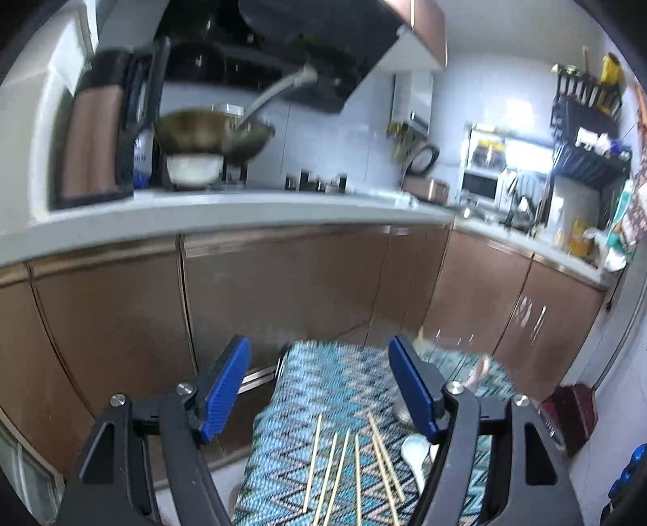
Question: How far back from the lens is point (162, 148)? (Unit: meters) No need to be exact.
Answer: 0.46

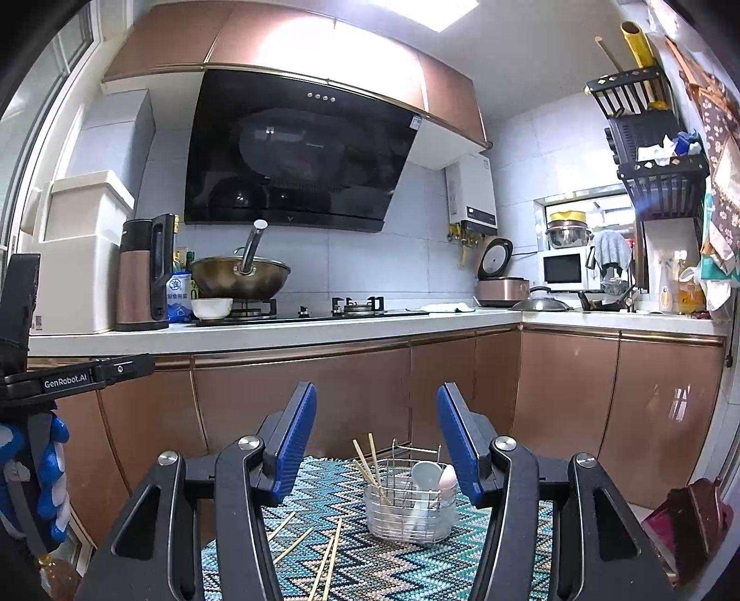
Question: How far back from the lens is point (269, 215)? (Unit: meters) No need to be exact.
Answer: 1.05

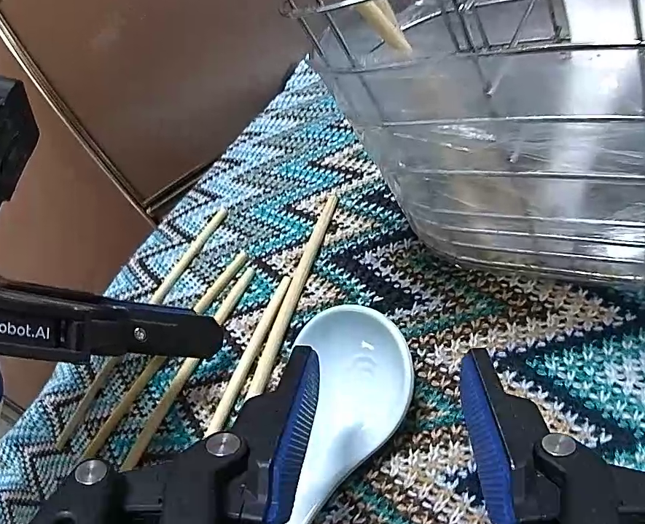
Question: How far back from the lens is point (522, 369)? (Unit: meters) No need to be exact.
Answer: 0.13

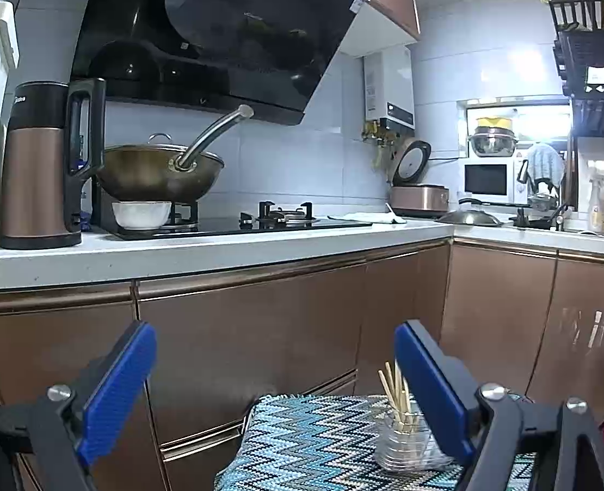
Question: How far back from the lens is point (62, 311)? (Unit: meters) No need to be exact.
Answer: 0.38

